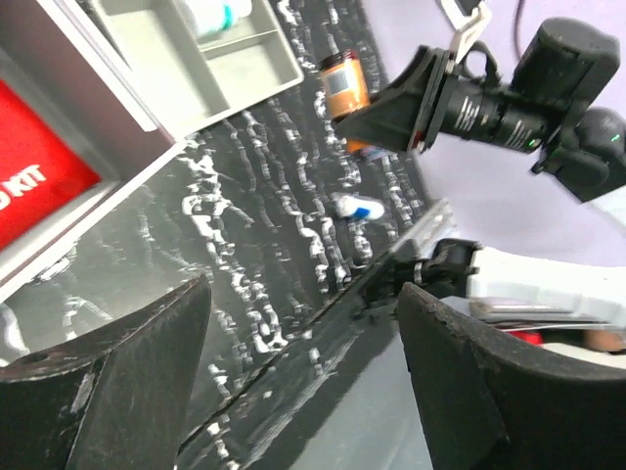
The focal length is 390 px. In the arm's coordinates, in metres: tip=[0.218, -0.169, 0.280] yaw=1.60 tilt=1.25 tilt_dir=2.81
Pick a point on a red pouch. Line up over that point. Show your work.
Red pouch: at (42, 175)
Going straight down, the gripper lands at: (82, 304)
Offset right in the image ≈ -0.049 m
Offset up in the image ≈ 0.093 m
Image right, in the arm's axes = (cos(yaw), sin(yaw)) = (cos(1.60), sin(1.60)) = (-0.029, 1.000)
Image up, in the arm's axes = (-sin(yaw), cos(yaw)) = (-1.000, -0.029)
Move = offset right × image right + offset up × image up = -0.049 × (-0.029, 1.000) + 0.093 × (-1.000, -0.029) = (-0.092, -0.052) m
New position = tip + move = (0.218, -0.169) + (-0.092, -0.052) = (0.126, -0.221) m
Length of the move = √((-0.092)² + (-0.052)²) = 0.106 m
Lined up before the move (within 0.02 m)? 0.106 ≥ 0.02, so no
